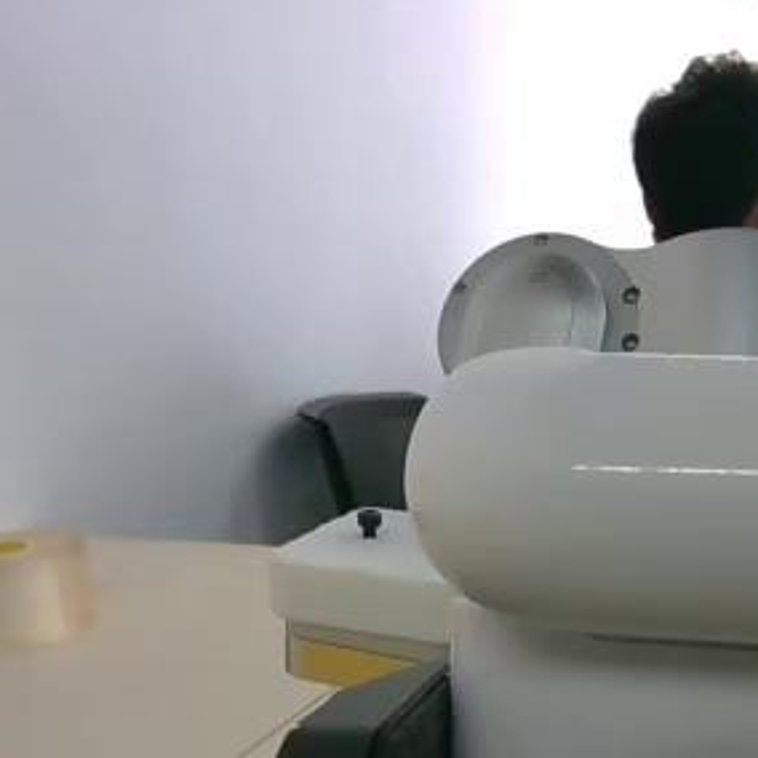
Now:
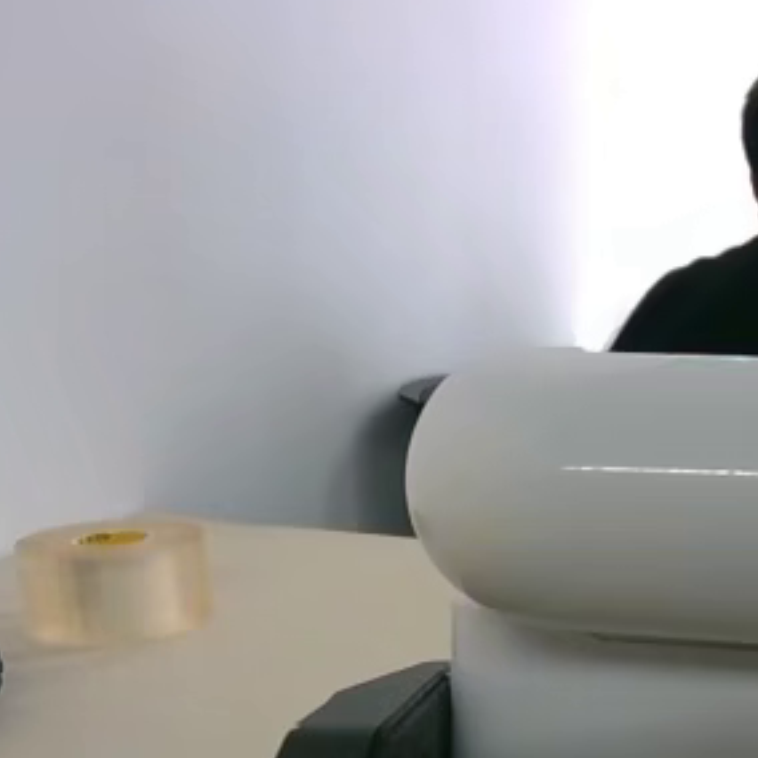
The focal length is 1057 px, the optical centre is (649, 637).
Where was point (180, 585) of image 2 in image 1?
[63, 594]
